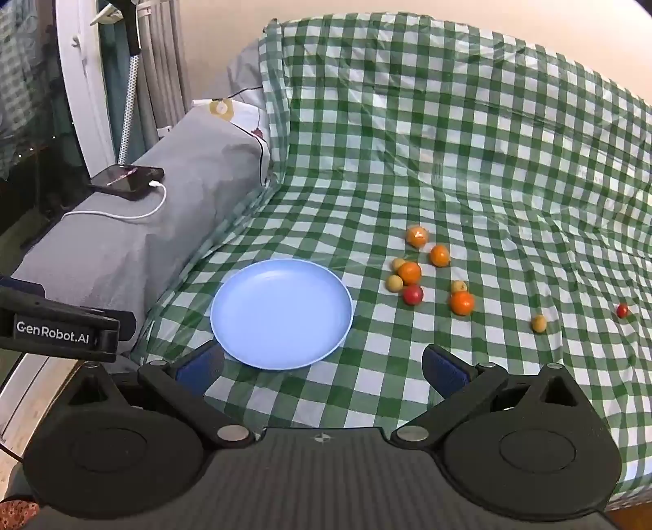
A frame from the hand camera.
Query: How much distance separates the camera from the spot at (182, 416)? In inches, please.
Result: About 2.4 in.
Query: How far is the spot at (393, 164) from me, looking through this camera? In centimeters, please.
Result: About 66.6 cm.
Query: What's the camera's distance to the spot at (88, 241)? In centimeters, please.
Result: About 31.9 cm.
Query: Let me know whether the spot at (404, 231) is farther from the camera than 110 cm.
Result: No.
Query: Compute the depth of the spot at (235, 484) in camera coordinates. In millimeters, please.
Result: About 41 mm.
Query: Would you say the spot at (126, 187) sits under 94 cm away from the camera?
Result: Yes.
